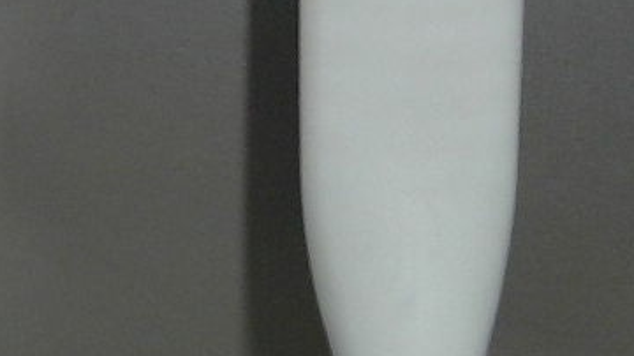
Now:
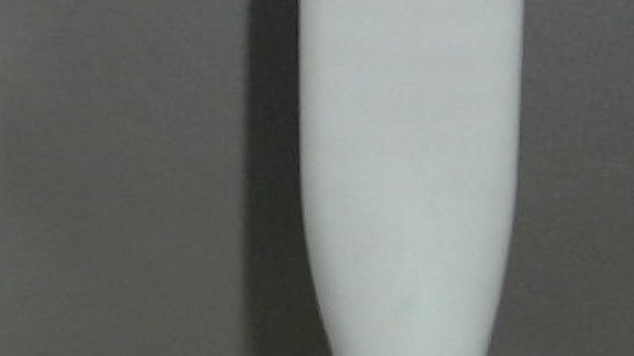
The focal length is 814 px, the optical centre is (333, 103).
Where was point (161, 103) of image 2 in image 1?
[158, 105]
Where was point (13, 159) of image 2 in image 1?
[10, 162]
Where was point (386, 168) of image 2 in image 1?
[381, 171]
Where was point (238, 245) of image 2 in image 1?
[235, 247]
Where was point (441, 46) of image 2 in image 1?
[435, 50]
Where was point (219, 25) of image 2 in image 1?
[215, 28]
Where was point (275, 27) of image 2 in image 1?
[272, 29]
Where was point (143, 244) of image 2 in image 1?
[140, 246]
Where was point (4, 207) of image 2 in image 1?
[2, 209]
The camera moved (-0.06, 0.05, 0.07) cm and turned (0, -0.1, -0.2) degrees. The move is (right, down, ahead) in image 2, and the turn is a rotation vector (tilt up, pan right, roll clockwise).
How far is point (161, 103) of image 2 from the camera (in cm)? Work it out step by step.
Same point in image 1: (158, 105)
Lens distortion: small
Without the rotation = (158, 105) rotated by (0, 0.1, 0.2) degrees = (159, 104)
Parallax in x = 159 - 161 = -2 px, too small to triangulate
Depth ≈ 21.7 cm
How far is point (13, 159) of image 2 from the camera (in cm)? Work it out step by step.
Same point in image 1: (10, 162)
Lens distortion: small
Without the rotation = (10, 162) rotated by (0, 0.1, 0.2) degrees = (11, 161)
Parallax in x = 11 - 13 = -2 px, too small to triangulate
Depth ≈ 22.0 cm
